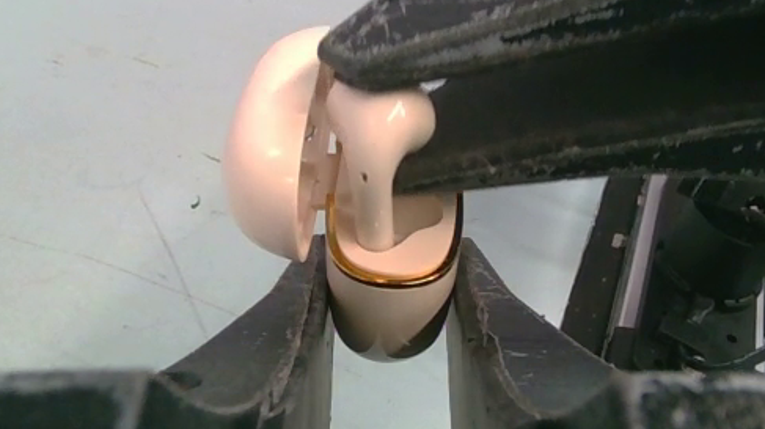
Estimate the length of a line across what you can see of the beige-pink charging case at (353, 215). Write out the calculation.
Real span ≈ 5.0 cm
Opposite edges: (248, 84), (441, 326)
Span in the image = √((441 − 248)² + (326 − 84)²) = 310 px
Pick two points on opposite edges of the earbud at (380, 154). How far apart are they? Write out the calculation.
Real span ≈ 2.5 cm
Opposite edges: (380, 93), (380, 250)
Span in the image = 250 − 93 = 157 px
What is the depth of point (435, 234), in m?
0.11
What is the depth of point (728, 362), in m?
0.40
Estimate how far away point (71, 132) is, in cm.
49.3
